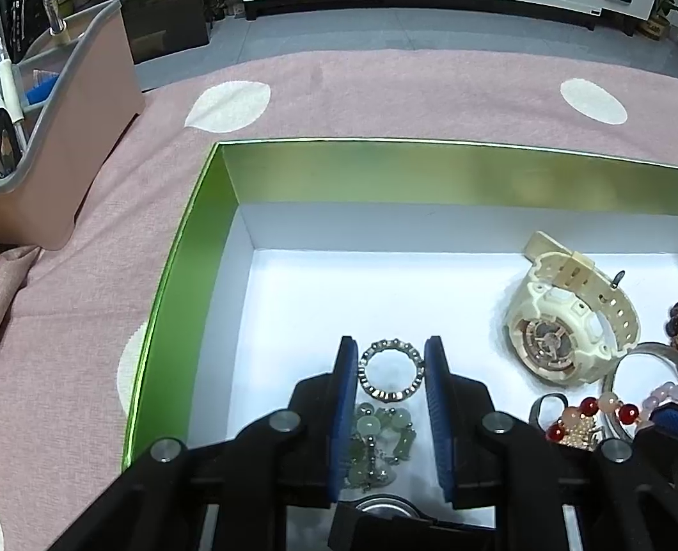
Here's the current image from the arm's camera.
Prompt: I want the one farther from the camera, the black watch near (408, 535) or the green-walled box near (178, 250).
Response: The farther one is the green-walled box.

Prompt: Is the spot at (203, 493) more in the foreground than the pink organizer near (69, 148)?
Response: yes

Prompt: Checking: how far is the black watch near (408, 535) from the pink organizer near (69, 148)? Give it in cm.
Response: Around 27.8 centimeters.

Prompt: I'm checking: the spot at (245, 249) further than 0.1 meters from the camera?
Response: yes

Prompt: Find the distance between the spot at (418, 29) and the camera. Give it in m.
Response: The depth is 1.273 meters.

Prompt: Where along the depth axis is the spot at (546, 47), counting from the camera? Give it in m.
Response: 1.240 meters or so.

